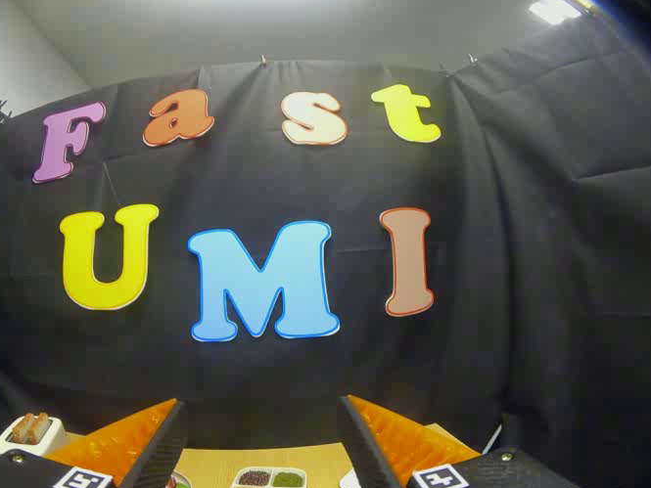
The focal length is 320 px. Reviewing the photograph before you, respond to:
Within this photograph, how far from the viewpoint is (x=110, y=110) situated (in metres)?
0.54

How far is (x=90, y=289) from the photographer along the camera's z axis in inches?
18.53

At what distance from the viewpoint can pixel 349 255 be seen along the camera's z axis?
57.6cm

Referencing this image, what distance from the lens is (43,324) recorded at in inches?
17.11

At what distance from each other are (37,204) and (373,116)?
29.66 inches

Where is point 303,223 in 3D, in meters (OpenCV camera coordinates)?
(-0.037, -0.042, 0.566)

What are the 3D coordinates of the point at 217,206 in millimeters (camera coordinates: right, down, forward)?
(-189, -79, 547)

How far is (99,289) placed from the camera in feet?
1.56

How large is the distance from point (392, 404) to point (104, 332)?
1.892 ft

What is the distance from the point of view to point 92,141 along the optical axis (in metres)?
0.52

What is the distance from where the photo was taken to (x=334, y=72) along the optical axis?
25.30 inches

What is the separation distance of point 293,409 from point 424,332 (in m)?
0.30

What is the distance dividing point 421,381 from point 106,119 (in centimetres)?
92.0

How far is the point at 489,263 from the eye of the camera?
0.62 metres

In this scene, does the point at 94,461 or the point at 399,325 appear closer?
the point at 94,461

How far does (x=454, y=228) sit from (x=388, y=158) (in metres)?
0.21

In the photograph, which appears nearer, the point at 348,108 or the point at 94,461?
the point at 94,461

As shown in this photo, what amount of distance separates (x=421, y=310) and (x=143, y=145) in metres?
0.66

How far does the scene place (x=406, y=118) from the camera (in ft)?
2.13

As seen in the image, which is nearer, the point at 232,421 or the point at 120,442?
the point at 120,442

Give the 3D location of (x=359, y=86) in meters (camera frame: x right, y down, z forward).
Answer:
(0.093, -0.410, 0.647)
